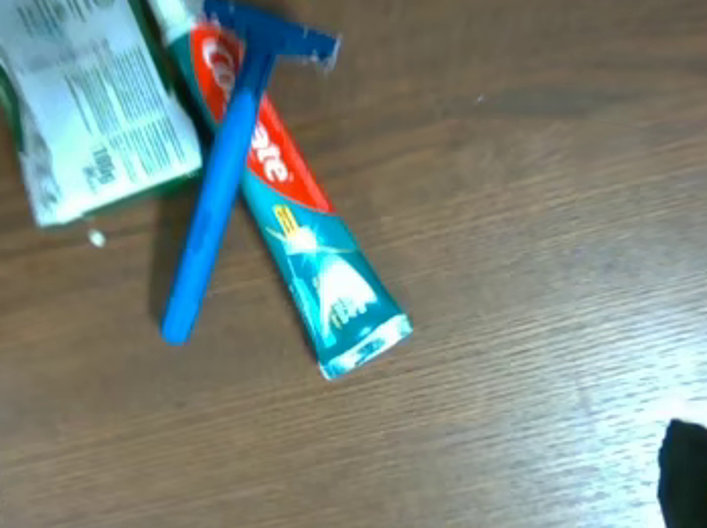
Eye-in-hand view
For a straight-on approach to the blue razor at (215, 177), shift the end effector 2.9 cm to the left and 0.2 cm up.
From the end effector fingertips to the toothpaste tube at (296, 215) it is 12.2 cm.
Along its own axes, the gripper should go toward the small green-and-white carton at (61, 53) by 7.3 cm to the left and 3.7 cm up.
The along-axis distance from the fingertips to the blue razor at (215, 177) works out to 11.3 cm.
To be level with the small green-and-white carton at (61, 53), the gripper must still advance 12.2 cm.
